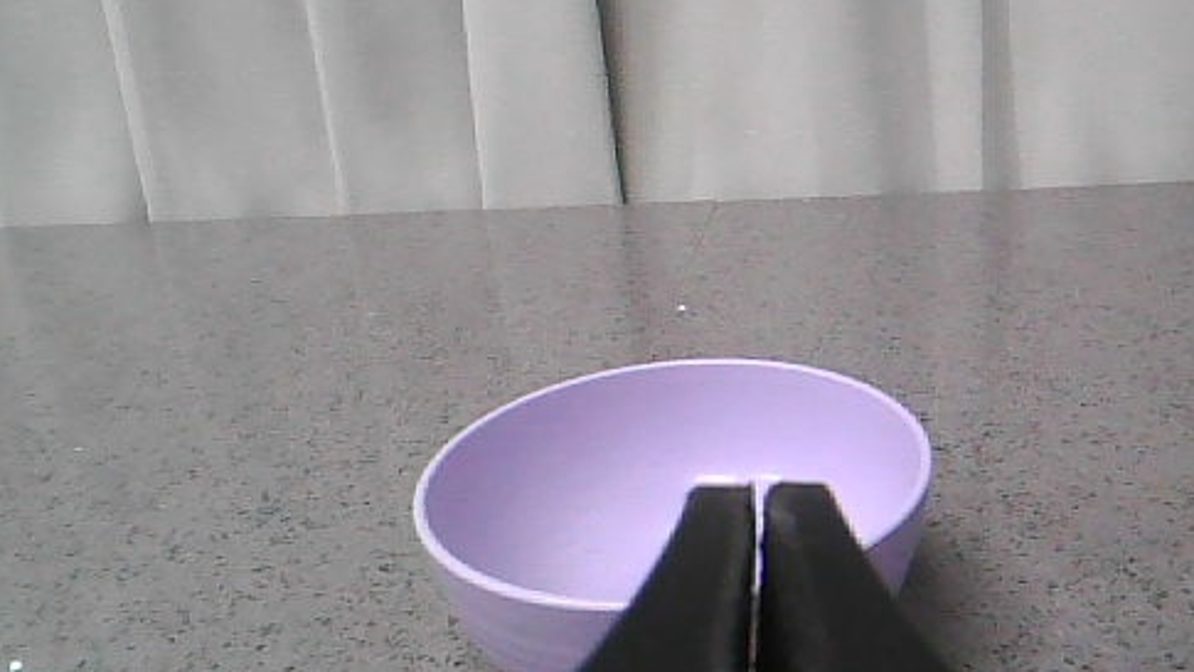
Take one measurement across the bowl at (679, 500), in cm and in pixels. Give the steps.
Real span ≈ 12.9 cm
Opposite edges: (438, 574), (921, 427)
Span in the image = √((921 − 438)² + (574 − 427)²) = 505 px
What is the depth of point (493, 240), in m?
0.73
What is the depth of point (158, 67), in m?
0.79
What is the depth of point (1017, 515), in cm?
39.1
